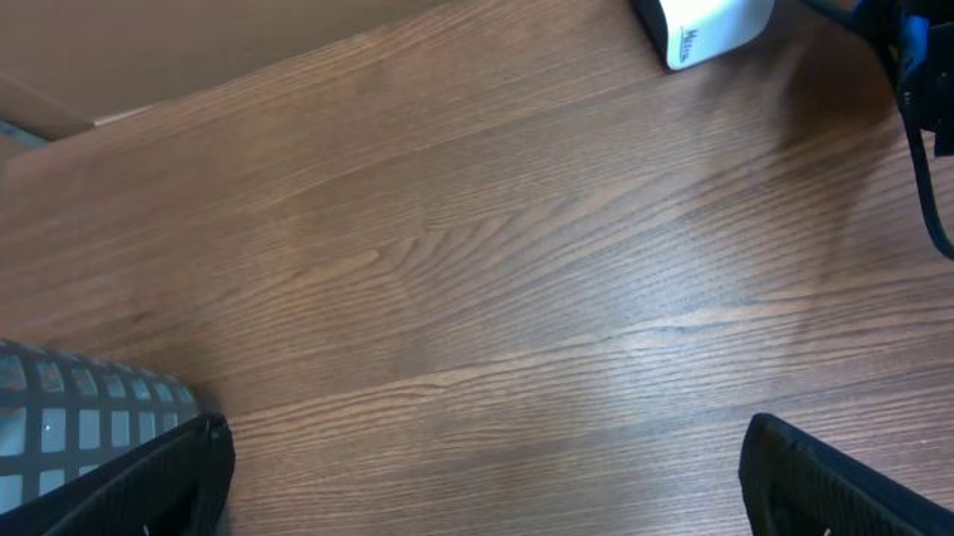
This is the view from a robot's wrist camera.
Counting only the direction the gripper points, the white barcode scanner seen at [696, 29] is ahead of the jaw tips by 36.7 centimeters.
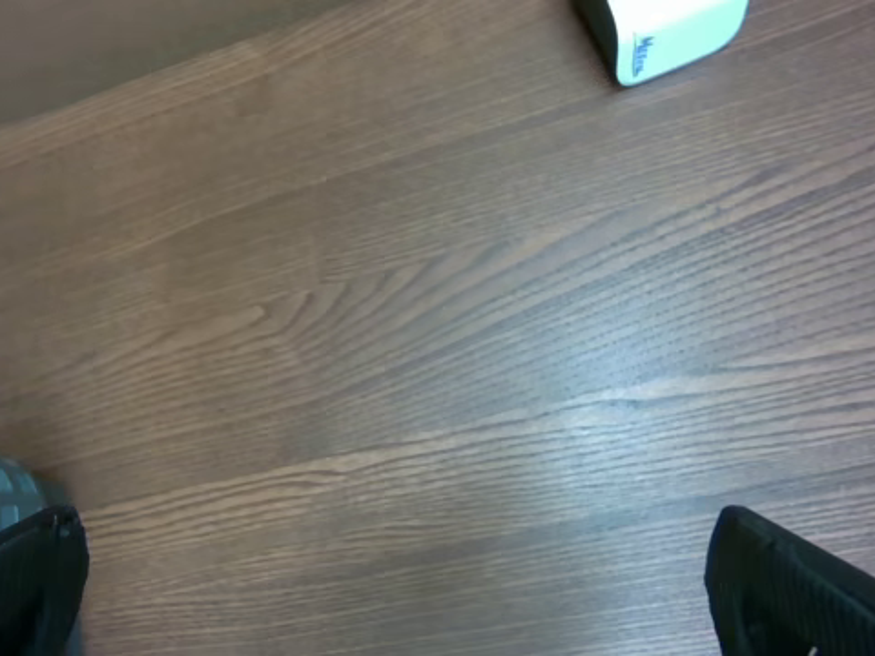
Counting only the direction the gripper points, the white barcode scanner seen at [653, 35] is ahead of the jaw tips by 36.7 centimeters.
